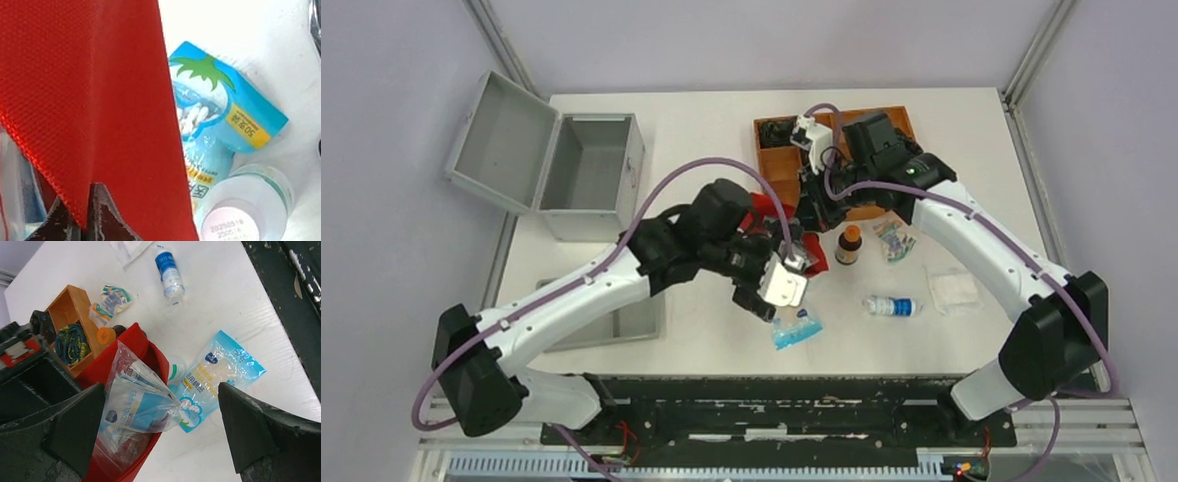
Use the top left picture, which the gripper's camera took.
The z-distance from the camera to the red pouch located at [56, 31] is 11.2cm.
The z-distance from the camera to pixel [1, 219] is 13.8cm.
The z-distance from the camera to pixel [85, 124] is 11.8cm.
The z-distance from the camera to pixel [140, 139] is 16.0cm.
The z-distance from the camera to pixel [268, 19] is 32.3cm.
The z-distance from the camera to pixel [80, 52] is 11.8cm.
